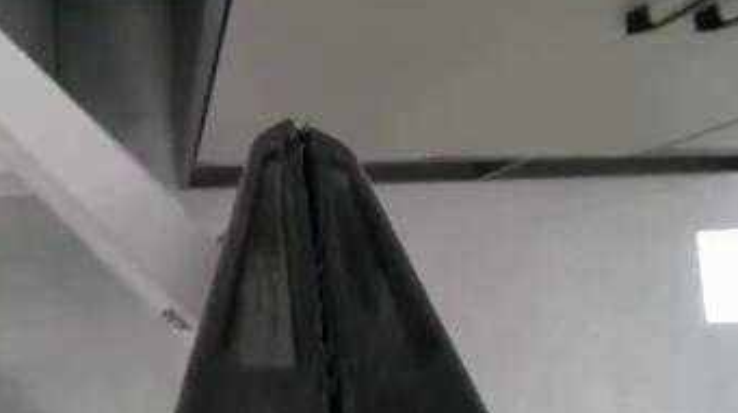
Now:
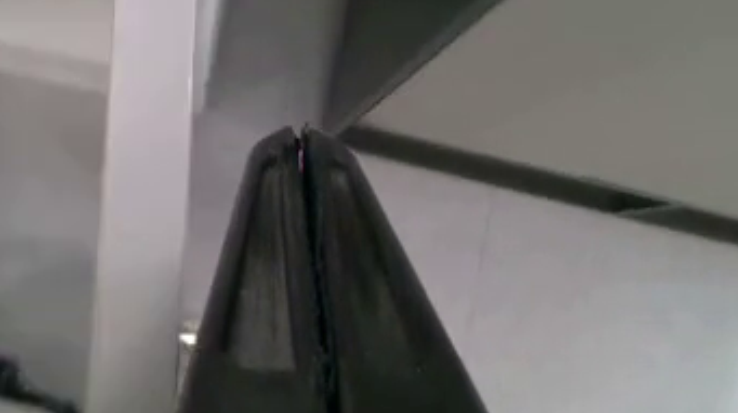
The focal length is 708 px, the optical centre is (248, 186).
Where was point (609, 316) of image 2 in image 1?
[507, 274]
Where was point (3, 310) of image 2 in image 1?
out of view
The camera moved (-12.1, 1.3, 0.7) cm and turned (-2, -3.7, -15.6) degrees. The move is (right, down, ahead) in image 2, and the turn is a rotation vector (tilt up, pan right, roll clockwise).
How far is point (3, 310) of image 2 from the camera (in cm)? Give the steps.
Same point in image 1: out of view, so can't triangulate
Depth: about 91.8 cm
